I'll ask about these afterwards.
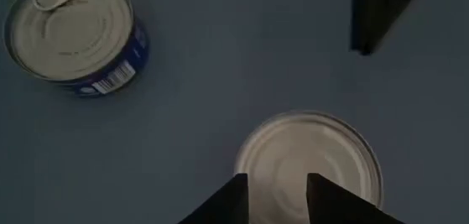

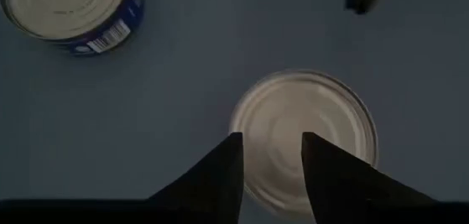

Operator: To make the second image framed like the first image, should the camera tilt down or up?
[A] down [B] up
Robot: B
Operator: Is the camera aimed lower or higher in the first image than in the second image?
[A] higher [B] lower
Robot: A
